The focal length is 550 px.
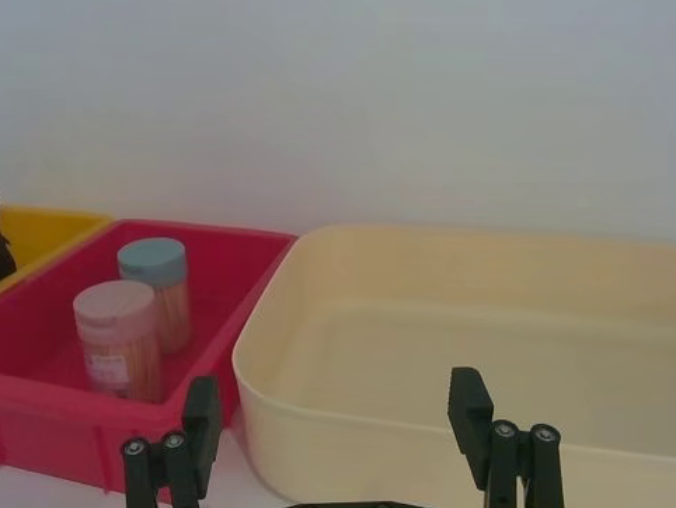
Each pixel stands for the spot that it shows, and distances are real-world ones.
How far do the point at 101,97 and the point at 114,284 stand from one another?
208 mm

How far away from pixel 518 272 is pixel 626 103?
12.8 cm

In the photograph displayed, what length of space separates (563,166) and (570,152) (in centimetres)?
1.1

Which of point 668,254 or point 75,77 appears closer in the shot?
point 668,254

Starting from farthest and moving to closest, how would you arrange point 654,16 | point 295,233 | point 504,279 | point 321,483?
point 295,233 → point 504,279 → point 654,16 → point 321,483

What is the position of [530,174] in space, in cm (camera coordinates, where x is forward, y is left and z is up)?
(40.2, -13.7, 5.6)

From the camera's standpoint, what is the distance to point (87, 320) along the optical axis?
0.317 m

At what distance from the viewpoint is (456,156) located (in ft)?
1.351

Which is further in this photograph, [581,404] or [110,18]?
[110,18]

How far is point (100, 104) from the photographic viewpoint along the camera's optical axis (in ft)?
1.563

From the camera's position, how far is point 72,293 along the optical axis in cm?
41.4

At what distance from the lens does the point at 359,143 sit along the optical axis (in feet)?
1.405

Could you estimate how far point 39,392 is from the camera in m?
0.276

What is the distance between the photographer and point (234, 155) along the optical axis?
46.2 centimetres

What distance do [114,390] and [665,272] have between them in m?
0.361

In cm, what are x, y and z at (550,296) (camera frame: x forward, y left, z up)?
(39.6, -14.9, -3.0)

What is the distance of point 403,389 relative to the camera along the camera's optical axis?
0.364m

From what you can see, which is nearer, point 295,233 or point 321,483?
point 321,483

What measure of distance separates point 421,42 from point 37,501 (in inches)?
14.61

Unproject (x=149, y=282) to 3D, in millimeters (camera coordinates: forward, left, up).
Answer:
(376, 131, -20)

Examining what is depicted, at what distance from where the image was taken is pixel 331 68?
40.9cm

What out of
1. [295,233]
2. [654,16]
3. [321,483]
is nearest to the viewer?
[321,483]

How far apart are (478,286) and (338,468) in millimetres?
193
